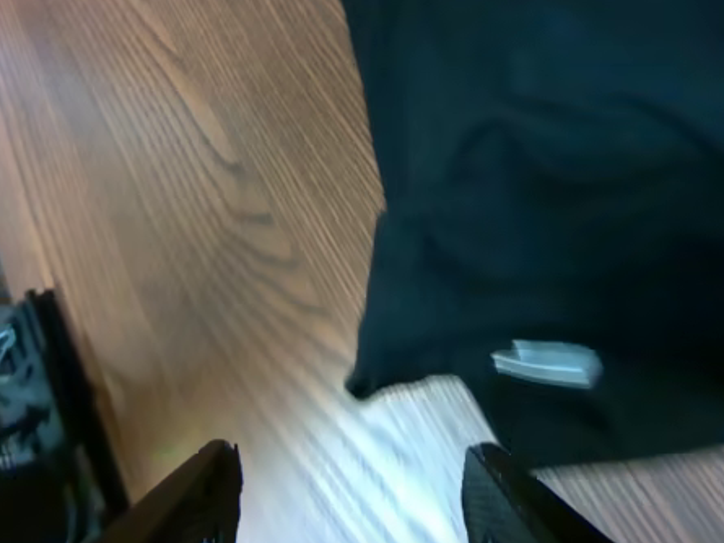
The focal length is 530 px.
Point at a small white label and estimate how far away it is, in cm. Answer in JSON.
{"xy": [545, 363], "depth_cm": 20.3}
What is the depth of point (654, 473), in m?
0.185
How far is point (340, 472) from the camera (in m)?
0.256
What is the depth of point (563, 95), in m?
0.204
